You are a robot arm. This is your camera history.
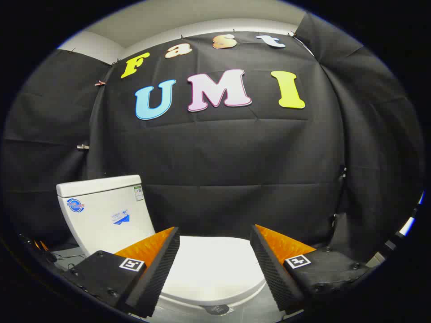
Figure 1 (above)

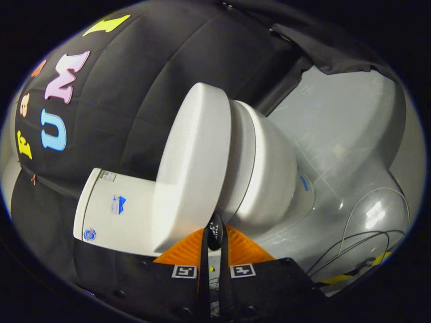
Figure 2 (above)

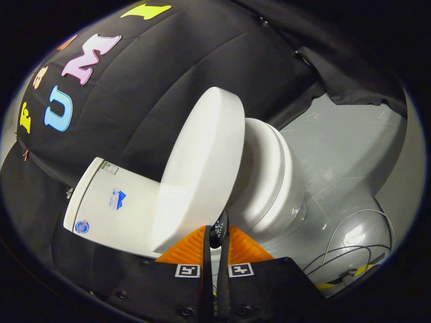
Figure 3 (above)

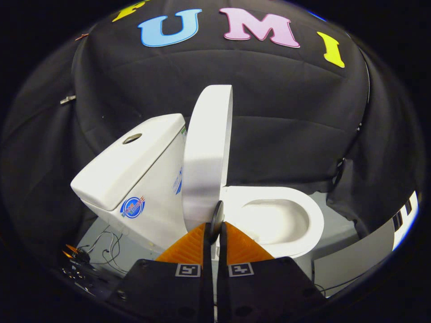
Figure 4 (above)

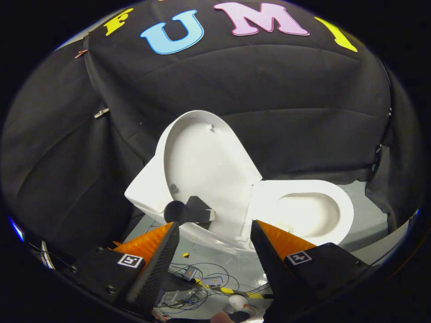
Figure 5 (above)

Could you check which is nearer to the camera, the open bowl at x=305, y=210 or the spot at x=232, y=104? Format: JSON {"value": "open bowl at x=305, y=210"}
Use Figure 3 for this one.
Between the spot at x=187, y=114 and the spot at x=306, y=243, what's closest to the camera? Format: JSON {"value": "spot at x=306, y=243"}
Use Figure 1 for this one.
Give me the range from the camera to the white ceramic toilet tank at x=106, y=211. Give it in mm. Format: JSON {"value_mm": 363}
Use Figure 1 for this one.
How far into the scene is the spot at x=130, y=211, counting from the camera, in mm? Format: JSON {"value_mm": 488}
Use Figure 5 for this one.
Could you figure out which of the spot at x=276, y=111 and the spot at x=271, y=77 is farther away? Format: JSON {"value": "spot at x=276, y=111"}
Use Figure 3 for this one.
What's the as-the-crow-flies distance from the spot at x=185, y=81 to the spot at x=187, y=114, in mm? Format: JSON {"value_mm": 202}
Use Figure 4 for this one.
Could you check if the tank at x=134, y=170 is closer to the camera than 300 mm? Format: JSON {"value": true}
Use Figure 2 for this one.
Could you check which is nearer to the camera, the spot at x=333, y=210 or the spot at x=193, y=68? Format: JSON {"value": "spot at x=333, y=210"}
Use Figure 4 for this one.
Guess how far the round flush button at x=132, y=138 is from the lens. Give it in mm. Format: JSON {"value_mm": 293}
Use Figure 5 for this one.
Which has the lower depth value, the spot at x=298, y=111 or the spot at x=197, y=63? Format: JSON {"value": "spot at x=197, y=63"}
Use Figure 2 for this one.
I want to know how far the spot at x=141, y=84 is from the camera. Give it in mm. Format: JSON {"value_mm": 522}
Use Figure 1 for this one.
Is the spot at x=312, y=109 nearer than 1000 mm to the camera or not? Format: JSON {"value": true}
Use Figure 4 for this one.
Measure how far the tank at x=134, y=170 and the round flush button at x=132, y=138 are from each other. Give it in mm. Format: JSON {"value_mm": 126}
